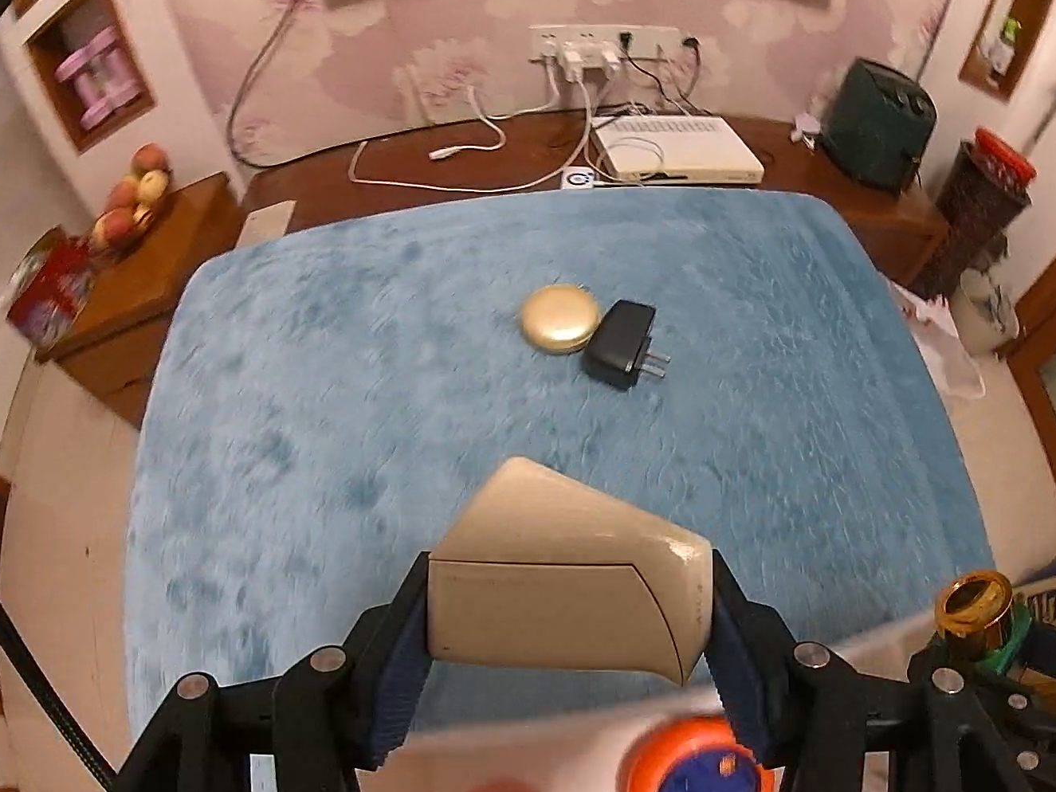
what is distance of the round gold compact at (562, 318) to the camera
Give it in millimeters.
It's roughly 318 mm from the lens.
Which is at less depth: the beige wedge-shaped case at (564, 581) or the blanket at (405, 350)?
The beige wedge-shaped case, I think.
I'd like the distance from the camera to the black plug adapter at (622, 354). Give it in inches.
The camera is 11.8 in from the black plug adapter at (622, 354).
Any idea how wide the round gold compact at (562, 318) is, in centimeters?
My estimate is 5.4 cm.
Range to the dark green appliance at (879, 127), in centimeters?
It's 77.1 cm away.
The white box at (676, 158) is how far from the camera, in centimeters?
It's 82.3 cm away.
